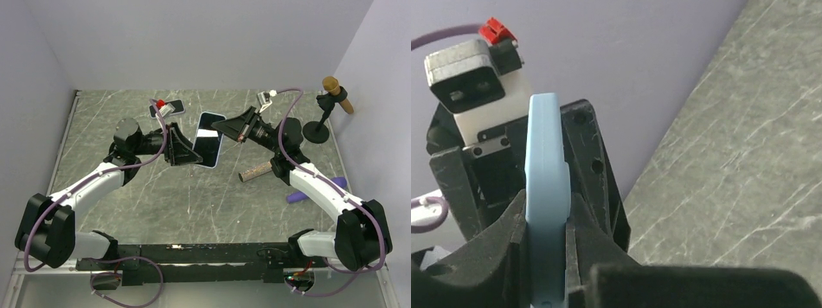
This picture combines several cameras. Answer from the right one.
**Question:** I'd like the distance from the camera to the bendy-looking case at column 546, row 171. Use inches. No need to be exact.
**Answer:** about 4 inches

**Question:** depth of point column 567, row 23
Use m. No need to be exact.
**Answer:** about 0.71 meters

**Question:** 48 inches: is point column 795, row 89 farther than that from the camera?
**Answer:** nope

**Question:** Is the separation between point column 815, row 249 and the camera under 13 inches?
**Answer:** nope

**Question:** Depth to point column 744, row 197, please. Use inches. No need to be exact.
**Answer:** about 21 inches

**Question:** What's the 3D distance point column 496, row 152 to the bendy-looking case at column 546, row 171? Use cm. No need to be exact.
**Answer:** about 16 centimeters

